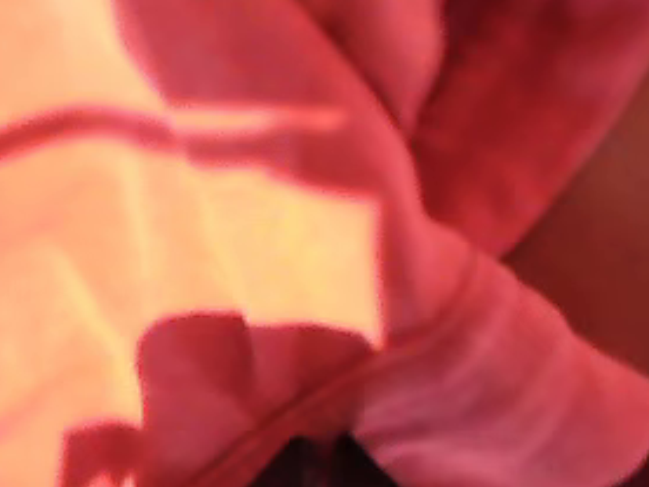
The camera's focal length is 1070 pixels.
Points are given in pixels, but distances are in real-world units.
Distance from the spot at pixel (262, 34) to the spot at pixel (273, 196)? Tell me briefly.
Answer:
It's about 2.0 cm.
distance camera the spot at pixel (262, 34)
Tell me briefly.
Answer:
The spot at pixel (262, 34) sits about 13.0 cm away.
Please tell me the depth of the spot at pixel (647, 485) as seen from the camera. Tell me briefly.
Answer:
Around 12.8 cm.
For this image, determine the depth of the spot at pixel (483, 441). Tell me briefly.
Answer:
12.1 cm from the camera.
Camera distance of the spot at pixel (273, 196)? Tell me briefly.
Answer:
12.8 cm from the camera.
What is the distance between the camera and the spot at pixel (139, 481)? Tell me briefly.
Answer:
The spot at pixel (139, 481) sits about 13.7 cm away.
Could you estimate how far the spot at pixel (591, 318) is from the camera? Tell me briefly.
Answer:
About 13.0 cm.
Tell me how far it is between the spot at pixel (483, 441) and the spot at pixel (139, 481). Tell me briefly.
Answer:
Best guess: 4.6 cm.
